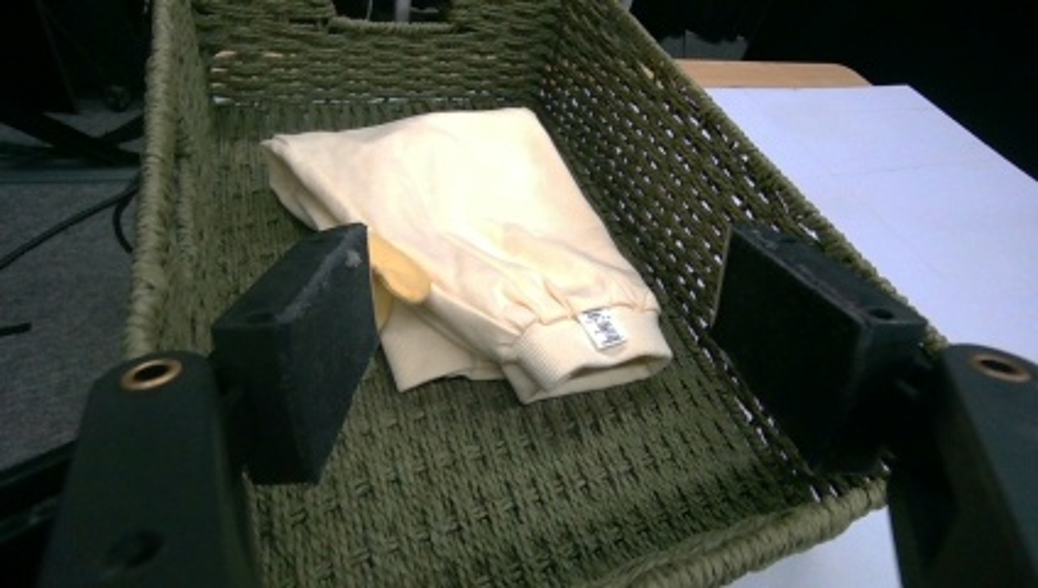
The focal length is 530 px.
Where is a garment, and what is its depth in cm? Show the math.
Pixel: (490, 231)
Endpoints: (388, 123), (561, 396)
Apparent size = √((561 − 388)² + (396 − 123)²) = 323 px
True size ≈ 18.7 cm
Depth = focal length × true size ÷ apparent size = 530 × 18.7 ÷ 323 = 30.7 cm
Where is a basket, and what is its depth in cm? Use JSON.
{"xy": [686, 158], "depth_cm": 29.8}
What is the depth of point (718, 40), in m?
2.18
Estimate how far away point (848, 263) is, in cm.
22.1
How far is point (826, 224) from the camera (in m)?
0.23
